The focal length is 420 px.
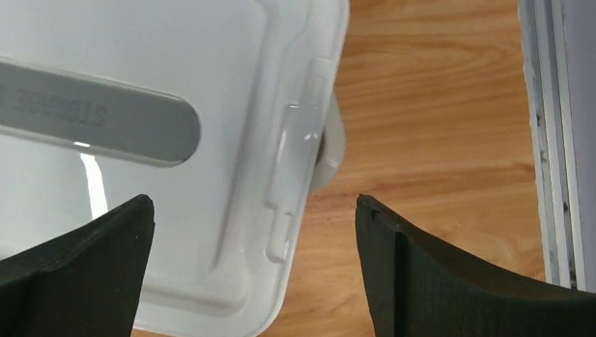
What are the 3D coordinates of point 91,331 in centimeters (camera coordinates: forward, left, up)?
(9.6, 4.9, -3.8)

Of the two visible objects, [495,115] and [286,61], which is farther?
[495,115]

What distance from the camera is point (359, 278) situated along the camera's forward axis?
1.295ft

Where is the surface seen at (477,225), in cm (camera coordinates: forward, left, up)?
(40.1, -16.7, -5.3)

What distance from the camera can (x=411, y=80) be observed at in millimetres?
381

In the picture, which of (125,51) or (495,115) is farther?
(495,115)

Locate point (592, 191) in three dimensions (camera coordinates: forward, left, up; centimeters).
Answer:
(43.1, -29.2, -2.2)

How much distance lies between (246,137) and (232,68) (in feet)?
0.119

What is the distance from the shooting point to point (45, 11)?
194mm

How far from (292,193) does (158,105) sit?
8.2 cm

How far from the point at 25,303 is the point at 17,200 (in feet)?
0.537

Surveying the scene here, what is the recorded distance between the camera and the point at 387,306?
111 mm

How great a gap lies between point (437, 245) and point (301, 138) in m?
0.124

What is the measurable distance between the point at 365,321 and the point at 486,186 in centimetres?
16.8

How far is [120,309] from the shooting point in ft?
0.374

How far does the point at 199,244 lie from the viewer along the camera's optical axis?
0.215 meters

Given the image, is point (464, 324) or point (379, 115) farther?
point (379, 115)

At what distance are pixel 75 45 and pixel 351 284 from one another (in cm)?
30.5

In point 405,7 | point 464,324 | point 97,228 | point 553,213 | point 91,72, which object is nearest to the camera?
point 464,324

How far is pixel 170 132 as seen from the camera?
0.676 feet

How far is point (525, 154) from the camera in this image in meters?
0.398

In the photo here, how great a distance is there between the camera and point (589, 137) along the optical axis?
1.386 ft

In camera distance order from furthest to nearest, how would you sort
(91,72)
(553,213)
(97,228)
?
(553,213)
(91,72)
(97,228)
